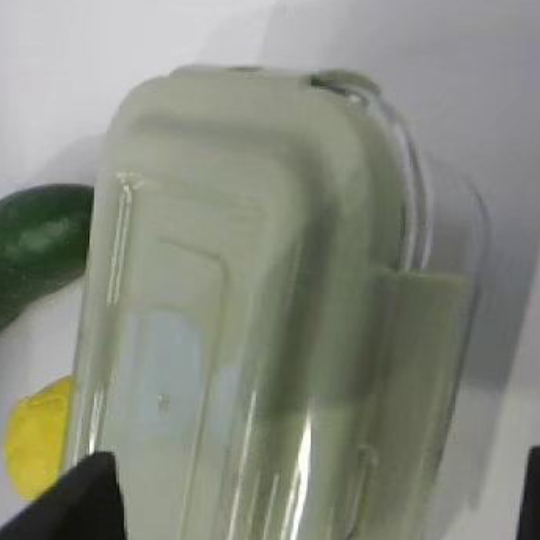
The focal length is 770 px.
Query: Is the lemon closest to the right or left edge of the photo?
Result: Left
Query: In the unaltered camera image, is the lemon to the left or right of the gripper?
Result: Left
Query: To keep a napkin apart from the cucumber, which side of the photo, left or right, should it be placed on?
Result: Right
